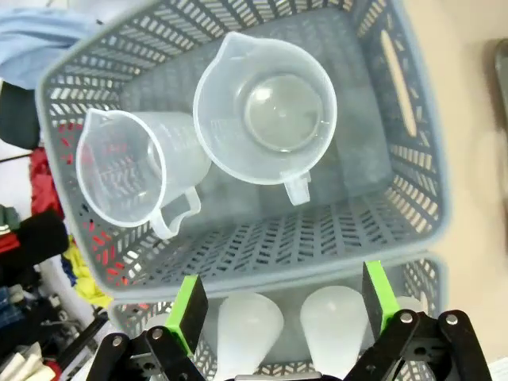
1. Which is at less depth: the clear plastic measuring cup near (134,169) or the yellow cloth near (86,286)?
the clear plastic measuring cup
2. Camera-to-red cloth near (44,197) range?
around 119.5 cm
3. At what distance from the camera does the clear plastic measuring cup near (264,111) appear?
around 29.0 cm
